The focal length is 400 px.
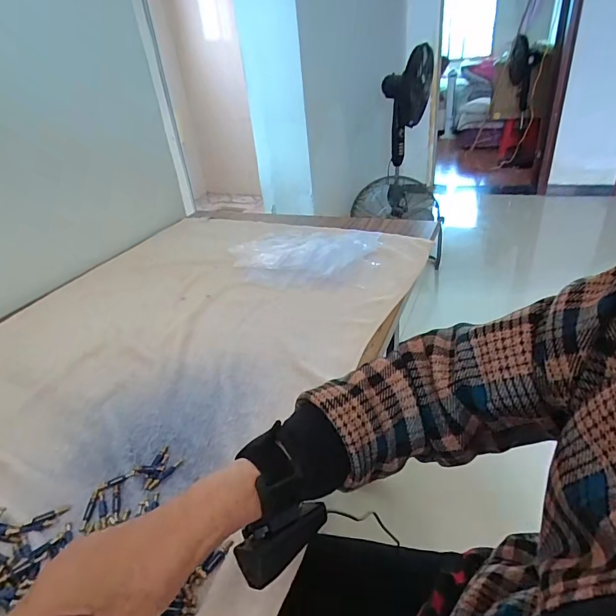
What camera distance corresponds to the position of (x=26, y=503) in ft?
1.312

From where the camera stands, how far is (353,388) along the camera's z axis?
31.2 centimetres

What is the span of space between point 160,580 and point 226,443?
0.202m

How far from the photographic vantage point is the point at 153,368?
574 mm

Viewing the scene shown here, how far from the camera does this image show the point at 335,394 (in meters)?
0.311

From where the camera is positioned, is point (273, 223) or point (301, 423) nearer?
point (301, 423)

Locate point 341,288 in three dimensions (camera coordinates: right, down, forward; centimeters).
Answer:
(5.8, -3.4, 69.4)

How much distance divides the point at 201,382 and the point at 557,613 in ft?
1.393

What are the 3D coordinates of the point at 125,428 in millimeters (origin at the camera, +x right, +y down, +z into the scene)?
(-213, 141, 472)

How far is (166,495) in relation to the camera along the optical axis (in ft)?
1.296

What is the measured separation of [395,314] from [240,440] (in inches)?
12.22

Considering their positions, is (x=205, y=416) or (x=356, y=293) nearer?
(x=205, y=416)

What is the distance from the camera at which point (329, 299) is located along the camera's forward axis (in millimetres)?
667

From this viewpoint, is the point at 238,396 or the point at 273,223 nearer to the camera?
the point at 238,396

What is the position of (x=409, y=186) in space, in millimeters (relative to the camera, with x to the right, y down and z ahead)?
(617, -738, 2453)

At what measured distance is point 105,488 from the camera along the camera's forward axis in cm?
40.6

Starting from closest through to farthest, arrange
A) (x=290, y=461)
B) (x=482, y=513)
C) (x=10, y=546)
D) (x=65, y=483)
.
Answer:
(x=290, y=461) < (x=10, y=546) < (x=65, y=483) < (x=482, y=513)

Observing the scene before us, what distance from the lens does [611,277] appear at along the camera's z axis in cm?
25.1

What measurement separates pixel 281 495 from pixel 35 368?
487mm

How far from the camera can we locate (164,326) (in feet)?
2.180

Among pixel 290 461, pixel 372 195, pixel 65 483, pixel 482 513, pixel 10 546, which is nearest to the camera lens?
pixel 290 461

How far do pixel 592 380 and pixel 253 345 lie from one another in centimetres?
42.7

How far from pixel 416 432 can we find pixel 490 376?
0.072m
